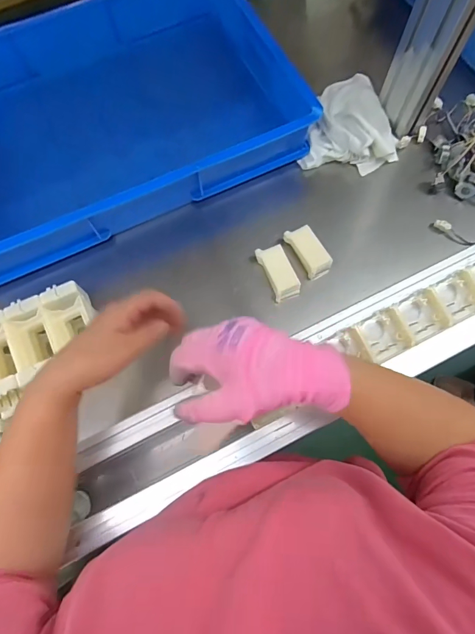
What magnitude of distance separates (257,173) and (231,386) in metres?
0.484

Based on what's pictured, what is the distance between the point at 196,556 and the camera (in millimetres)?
265

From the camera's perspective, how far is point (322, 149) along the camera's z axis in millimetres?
672

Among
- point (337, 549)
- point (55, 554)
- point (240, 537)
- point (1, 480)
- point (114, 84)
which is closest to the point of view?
point (337, 549)

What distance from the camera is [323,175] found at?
30.43 inches

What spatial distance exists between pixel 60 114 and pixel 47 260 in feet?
1.113

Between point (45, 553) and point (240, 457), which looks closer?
point (45, 553)

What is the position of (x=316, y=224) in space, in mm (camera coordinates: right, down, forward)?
(167, -196, 825)

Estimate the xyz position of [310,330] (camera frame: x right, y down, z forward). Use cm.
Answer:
(8.6, 1.5, 45.3)

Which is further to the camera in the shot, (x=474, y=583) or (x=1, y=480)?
(x=1, y=480)

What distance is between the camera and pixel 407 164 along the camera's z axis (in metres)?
0.713

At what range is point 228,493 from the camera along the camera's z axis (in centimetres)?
34.5

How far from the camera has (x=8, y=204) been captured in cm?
69.0

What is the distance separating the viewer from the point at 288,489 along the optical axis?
0.324 metres

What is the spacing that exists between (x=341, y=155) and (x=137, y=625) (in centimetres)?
67.4

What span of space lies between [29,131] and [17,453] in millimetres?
640

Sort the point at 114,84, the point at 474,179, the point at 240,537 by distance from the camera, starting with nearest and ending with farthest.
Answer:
the point at 240,537
the point at 474,179
the point at 114,84

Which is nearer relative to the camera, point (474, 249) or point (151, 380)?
point (474, 249)

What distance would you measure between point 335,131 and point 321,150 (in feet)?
0.126

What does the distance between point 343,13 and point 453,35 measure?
1.573 feet

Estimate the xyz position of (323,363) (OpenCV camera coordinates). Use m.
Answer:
(0.068, 0.036, 0.308)

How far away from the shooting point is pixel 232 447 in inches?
16.17

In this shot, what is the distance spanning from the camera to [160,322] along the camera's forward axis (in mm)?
368
